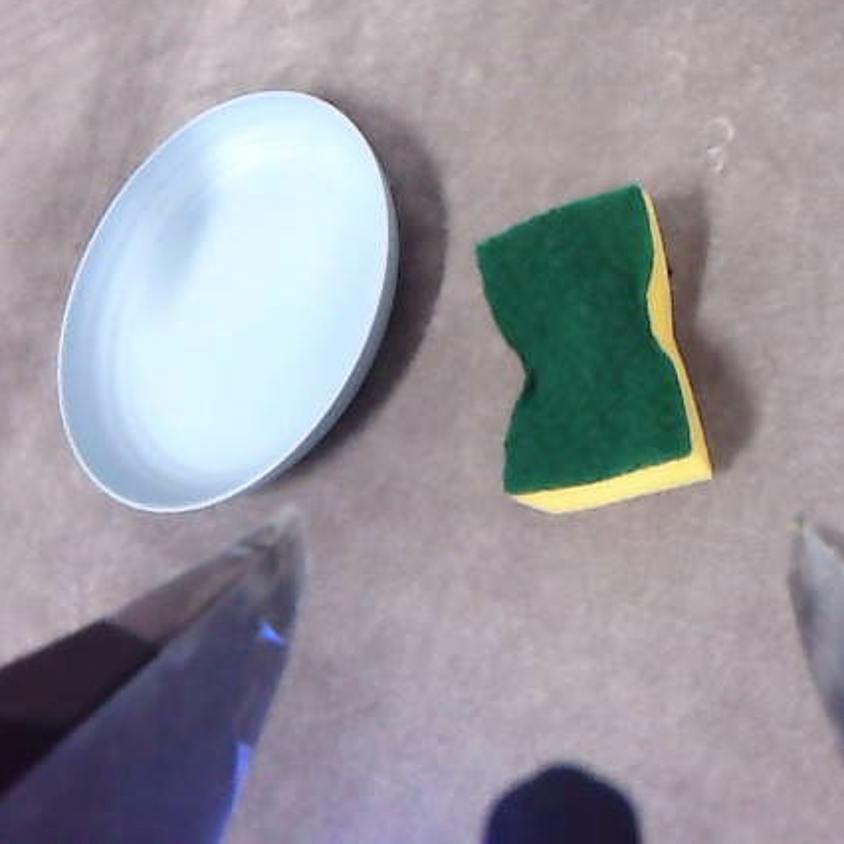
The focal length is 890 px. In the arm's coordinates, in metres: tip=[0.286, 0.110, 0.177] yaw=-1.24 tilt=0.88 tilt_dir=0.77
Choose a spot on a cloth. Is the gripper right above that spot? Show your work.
Cloth: pixel (593, 353)
Where the gripper would land: (790, 647)
Gap right in the image ≈ -0.047 m
Gap up in the image ≈ 0.091 m
Image right, in the arm's axes = (cos(yaw), sin(yaw)) = (cos(-1.24), sin(-1.24)) = (0.325, -0.946)
Image up, in the arm's axes = (-sin(yaw), cos(yaw)) = (0.946, 0.325)
Move = gap right * image right + gap up * image up = -0.047 * (0.325, -0.946) + 0.091 * (0.946, 0.325) = (0.071, 0.074) m
Goal = tip + move = (0.286, 0.110) + (0.071, 0.074) = (0.357, 0.184) m
Length of the move = sqrt(0.071^2 + 0.074^2) = 0.103 m
Lined up (within 0.02 m)? 0.103 >= 0.02, so no
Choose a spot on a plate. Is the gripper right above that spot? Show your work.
Plate: pixel (224, 300)
Where the gripper would land: (790, 647)
Gap right in the image ≈ -0.250 m
Gap up in the image ≈ 0.165 m
Image right, in the arm's axes = (cos(yaw), sin(yaw)) = (cos(-1.24), sin(-1.24)) = (0.325, -0.946)
Image up, in the arm's axes = (-sin(yaw), cos(yaw)) = (0.946, 0.325)
Move = gap right * image right + gap up * image up = -0.250 * (0.325, -0.946) + 0.165 * (0.946, 0.325) = (0.075, 0.290) m
Goal = tip + move = (0.286, 0.110) + (0.075, 0.290) = (0.361, 0.400) m
Length of the move = sqrt(0.075^2 + 0.290^2) = 0.300 m
Lined up (within 0.02 m)? 0.300 >= 0.02, so no
